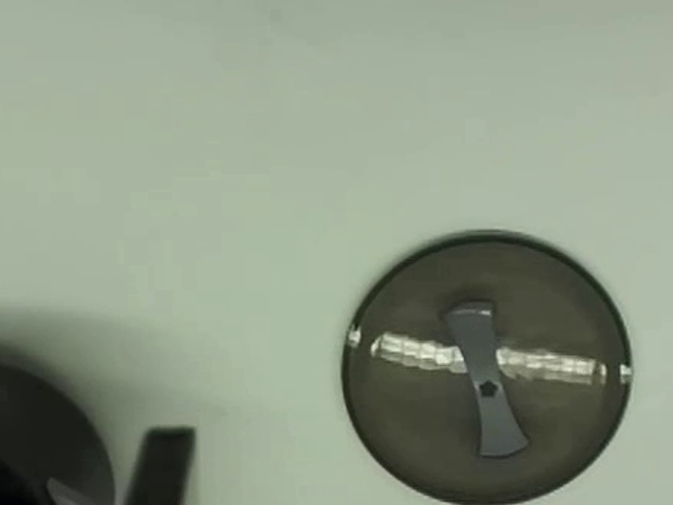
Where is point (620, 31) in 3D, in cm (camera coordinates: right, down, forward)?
(10.2, -8.0, 42.0)

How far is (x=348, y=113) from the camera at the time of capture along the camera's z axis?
43.1 cm

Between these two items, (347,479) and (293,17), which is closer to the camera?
(293,17)

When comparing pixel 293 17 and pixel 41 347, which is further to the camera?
pixel 41 347

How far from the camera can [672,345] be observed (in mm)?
445

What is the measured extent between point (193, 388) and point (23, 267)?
85 millimetres

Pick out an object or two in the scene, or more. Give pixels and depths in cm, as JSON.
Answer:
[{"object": "black pot", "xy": [11, 412], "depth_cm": 40.8}]

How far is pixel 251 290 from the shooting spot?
0.448 meters

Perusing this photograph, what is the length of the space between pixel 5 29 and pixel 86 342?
12.7 cm

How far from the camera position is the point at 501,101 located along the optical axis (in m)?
0.427

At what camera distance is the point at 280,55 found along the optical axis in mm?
428

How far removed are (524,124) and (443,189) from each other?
0.038 metres

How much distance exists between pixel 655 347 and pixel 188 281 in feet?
0.611

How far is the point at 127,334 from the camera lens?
454 millimetres

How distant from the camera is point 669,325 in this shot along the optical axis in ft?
1.453

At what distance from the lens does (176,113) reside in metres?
0.434

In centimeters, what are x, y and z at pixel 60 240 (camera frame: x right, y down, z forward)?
(-11.1, -0.5, 44.7)
